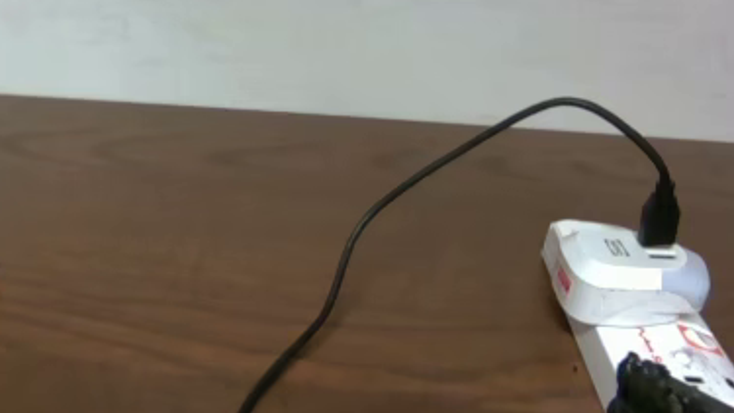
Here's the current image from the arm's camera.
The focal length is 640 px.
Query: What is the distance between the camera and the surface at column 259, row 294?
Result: 380 mm
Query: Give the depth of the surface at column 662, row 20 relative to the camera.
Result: 583 mm
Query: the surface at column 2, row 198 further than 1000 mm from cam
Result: No
